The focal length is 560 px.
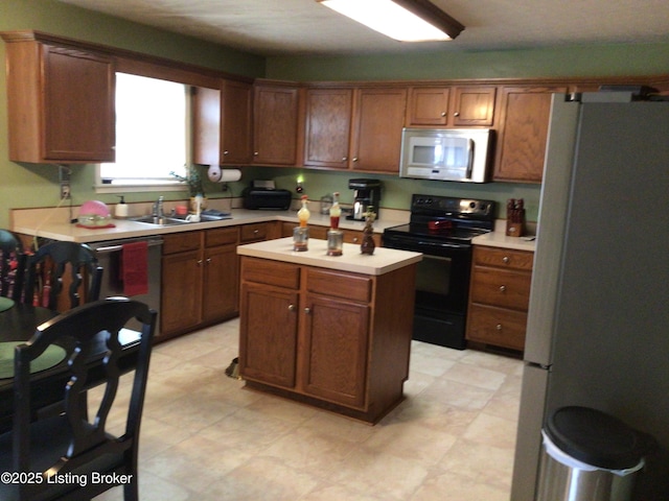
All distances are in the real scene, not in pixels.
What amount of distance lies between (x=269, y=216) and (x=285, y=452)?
8.75 feet

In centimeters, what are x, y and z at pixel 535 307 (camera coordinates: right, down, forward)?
(65, 18, 179)

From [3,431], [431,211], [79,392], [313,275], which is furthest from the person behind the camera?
[431,211]

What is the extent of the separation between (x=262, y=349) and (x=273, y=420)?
43 cm

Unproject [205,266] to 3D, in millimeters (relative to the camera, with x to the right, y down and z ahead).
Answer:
(-1038, 130, 4469)

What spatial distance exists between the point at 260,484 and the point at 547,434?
1.37m

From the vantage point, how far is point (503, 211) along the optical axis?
4.80 m

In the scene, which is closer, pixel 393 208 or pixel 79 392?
pixel 79 392

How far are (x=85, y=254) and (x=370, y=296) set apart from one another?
1.41 m

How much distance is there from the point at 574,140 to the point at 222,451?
2.14m

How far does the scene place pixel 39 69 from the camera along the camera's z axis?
345 cm

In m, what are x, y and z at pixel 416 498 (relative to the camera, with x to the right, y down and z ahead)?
(0.36, 1.09, 2.45)

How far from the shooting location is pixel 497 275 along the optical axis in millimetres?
4246

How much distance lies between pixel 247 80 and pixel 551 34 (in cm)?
260

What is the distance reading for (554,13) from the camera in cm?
340

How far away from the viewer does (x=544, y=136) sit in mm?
4285

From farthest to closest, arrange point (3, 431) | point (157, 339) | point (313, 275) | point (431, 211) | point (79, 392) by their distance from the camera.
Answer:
point (431, 211) > point (157, 339) > point (313, 275) > point (3, 431) > point (79, 392)

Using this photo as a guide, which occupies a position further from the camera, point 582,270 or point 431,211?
point 431,211

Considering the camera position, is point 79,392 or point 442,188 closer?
point 79,392

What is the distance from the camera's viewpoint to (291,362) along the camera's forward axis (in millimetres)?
3244

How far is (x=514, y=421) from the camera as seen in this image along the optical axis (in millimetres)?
3244

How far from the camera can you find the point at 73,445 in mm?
1659

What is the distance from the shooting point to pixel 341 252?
3.19m
